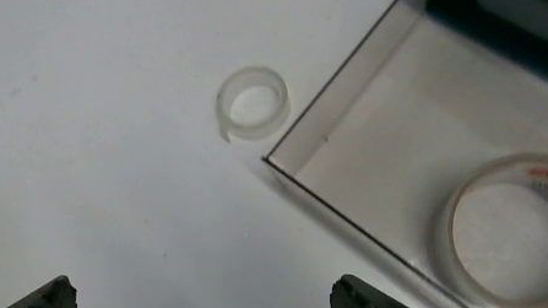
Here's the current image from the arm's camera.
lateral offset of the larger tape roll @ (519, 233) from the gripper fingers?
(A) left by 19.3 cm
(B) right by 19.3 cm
B
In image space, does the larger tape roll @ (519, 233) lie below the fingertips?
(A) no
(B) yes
A
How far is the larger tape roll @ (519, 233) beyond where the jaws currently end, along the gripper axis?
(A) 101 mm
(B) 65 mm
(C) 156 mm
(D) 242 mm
A
